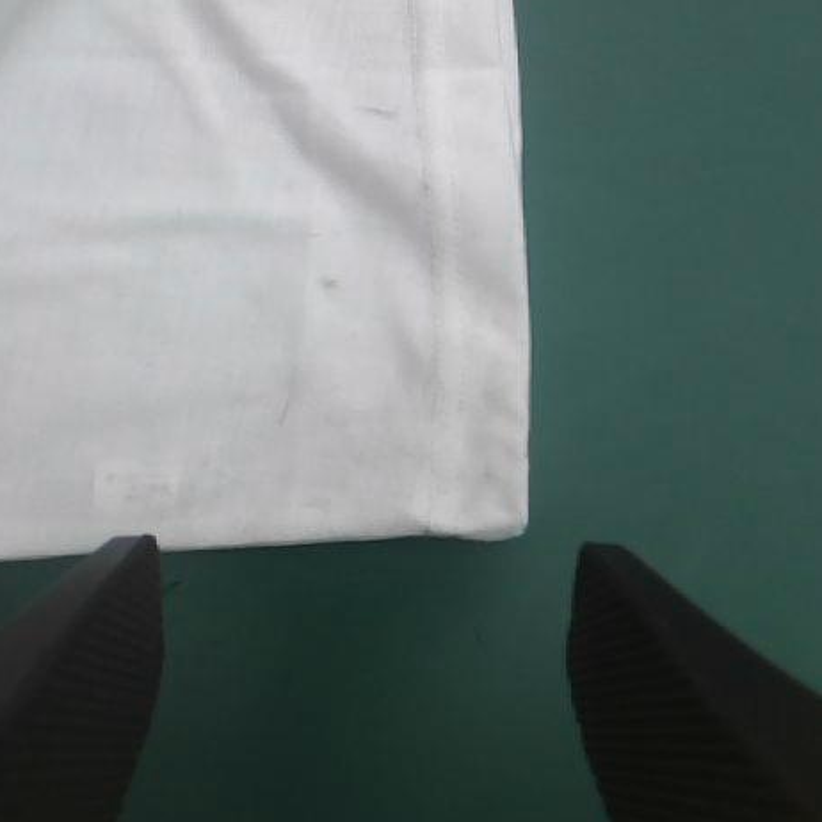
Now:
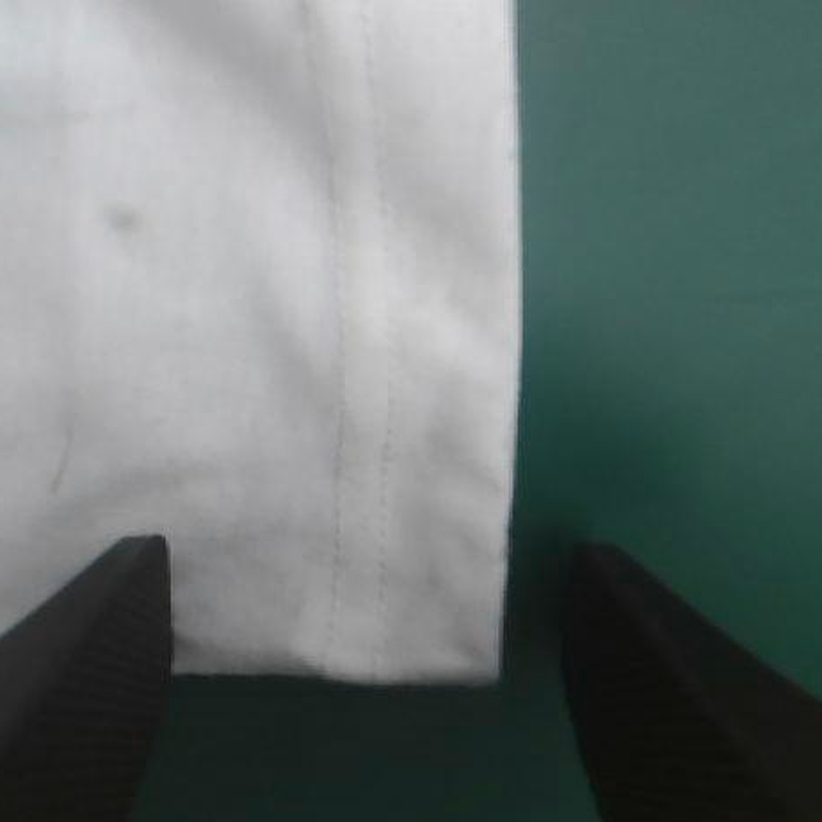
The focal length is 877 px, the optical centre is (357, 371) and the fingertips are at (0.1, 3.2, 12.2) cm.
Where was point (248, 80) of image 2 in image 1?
[395, 219]
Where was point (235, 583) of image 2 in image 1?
[375, 481]
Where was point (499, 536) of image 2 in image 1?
[523, 445]
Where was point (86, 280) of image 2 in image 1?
[308, 312]
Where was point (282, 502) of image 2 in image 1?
[401, 434]
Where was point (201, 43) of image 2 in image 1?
[374, 203]
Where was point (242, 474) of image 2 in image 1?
[380, 417]
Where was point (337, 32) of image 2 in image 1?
[440, 197]
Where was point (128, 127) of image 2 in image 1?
[336, 241]
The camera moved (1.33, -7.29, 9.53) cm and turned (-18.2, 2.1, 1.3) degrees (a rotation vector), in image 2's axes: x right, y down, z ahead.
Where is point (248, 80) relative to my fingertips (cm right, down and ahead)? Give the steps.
Same point in image 1: (395, 219)
Lens distortion: small
Without the rotation = (395, 219) rotated by (18.2, -2.1, -1.3) degrees = (358, -96)
Disparity in y = -96 - 80 = -176 px
Pixels from centre = -96 - 371 = -467 px
Depth = (focal length * move down - pixels from centre * move ahead) / disparity = (877 * (-7.29) - (-467) * 9.53) / (-176) = (-6393.33 - (-4450.51)) / (-176) = -1942.82 / (-176) = 11.0 cm
Right of the camera = (x - centre x) * depth / focal length = (248 - 357) * 11.0 / 877 = -1.4 cm
Down from the camera = (y - centre y) * depth / focal length = (80 - 371) * 11.0 / 877 = -3.6 cm
Offset = (right, down, depth) - fingertips = (-1.4, -3.6, 11.0) - (0.1, 3.2, 12.2) = (-1.5, -6.8, -1.2) cm
Between the fingers? no
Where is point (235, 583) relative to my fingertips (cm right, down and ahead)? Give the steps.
Same point in image 1: (375, 481)
Lens distortion: small
Without the rotation = (375, 481) rotated by (18.2, -2.1, -1.3) degrees = (342, 200)
Disparity in y = 200 - 583 = -383 px
Pixels from centre = 200 - 371 = -171 px
Depth = (focal length * move down - pixels from centre * move ahead) / disparity = (877 * (-7.29) - (-171) * 9.53) / (-383) = (-6393.33 - (-1629.63)) / (-383) = -4763.7 / (-383) = 12.4 cm
Right of the camera = (x - centre x) * depth / focal length = (235 - 357) * 12.4 / 877 = -1.7 cm
Down from the camera = (y - centre y) * depth / focal length = (583 - 371) * 12.4 / 877 = 3.0 cm
Offset = (right, down, depth) - fingertips = (-1.7, 3.0, 12.4) - (0.1, 3.2, 12.2) = (-1.8, -0.2, 0.2) cm
Between the fingers? yes
